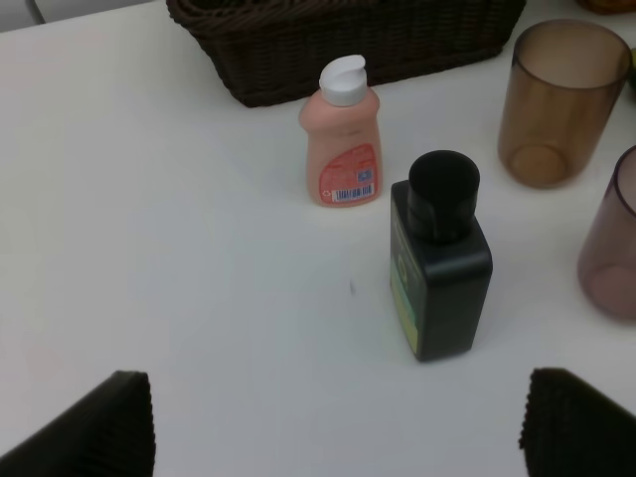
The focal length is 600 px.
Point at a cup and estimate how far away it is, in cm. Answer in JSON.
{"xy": [570, 64], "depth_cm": 41.1}
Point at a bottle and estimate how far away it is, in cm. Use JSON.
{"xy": [440, 252], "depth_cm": 28.9}
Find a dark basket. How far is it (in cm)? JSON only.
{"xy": [270, 49], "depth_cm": 46.6}
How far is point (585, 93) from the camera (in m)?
0.353
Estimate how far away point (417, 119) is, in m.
0.504
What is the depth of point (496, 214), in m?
0.442
